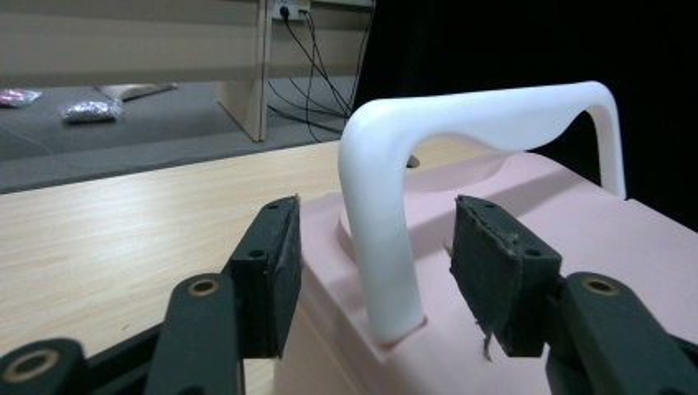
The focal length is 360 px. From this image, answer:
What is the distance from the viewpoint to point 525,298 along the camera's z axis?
0.236ft

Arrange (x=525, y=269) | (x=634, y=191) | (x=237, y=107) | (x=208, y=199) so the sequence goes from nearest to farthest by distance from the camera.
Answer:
(x=525, y=269) < (x=208, y=199) < (x=634, y=191) < (x=237, y=107)

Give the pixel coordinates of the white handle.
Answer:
(461, 134)

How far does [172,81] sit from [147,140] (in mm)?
378

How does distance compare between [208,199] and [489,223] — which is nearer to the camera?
[489,223]

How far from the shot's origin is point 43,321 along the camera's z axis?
24.9cm

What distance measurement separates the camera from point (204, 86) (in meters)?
2.262

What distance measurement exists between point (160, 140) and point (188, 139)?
4.77 inches

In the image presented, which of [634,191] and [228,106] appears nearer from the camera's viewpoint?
[634,191]

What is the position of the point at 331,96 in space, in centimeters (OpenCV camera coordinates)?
(-10.0, -59.4, 208.3)

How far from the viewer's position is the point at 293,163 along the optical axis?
482 mm

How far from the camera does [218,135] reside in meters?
1.778

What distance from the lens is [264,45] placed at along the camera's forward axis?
4.910 ft

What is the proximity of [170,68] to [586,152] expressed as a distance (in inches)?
57.72

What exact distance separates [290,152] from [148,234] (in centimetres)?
22.5

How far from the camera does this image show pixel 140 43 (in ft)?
4.193

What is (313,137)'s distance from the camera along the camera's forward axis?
1.873m

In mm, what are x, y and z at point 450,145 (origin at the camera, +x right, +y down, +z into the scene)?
(177, -92, 623)
